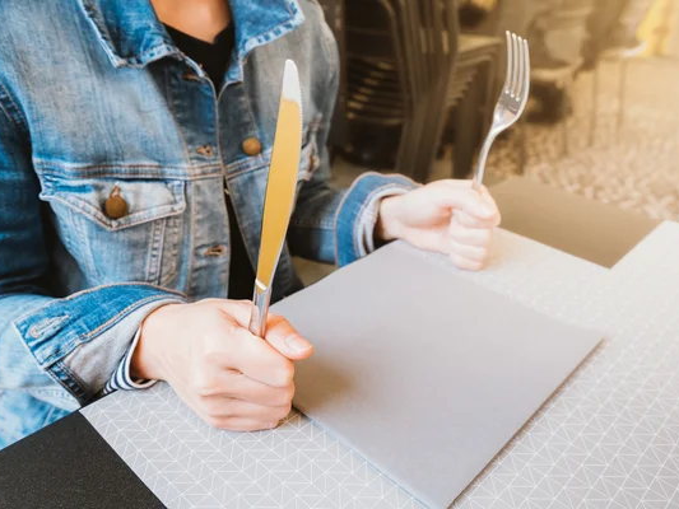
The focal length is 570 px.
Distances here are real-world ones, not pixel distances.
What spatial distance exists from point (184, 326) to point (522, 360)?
0.96 feet

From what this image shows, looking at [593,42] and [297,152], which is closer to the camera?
[297,152]

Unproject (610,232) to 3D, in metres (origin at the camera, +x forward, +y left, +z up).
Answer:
(0.76, -0.36, 0.03)

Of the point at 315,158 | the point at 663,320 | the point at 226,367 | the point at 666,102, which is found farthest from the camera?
the point at 666,102

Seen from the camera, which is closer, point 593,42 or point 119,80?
point 119,80

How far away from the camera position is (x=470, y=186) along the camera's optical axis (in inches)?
26.4

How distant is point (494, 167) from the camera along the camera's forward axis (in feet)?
9.50

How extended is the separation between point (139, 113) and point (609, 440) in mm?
562

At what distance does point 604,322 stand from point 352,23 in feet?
5.87

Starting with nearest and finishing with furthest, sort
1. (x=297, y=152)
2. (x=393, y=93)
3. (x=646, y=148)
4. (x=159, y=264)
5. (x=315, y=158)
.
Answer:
(x=297, y=152)
(x=159, y=264)
(x=315, y=158)
(x=393, y=93)
(x=646, y=148)

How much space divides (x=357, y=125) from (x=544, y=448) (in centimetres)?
232

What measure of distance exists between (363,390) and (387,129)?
224 centimetres

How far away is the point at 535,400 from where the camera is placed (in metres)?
0.46

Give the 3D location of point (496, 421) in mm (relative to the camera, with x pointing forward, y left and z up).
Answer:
(433, -120, -128)

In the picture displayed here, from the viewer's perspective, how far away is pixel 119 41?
0.61 m

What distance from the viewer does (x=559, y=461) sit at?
409 millimetres

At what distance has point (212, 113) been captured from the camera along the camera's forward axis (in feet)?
2.28

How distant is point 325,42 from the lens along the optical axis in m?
0.86

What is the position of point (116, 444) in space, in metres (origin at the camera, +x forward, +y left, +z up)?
(0.40, 0.16, -0.14)

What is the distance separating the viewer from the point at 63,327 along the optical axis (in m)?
0.50

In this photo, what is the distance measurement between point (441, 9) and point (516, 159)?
1143 mm

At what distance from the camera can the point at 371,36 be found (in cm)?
206

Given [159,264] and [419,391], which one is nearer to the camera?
[419,391]
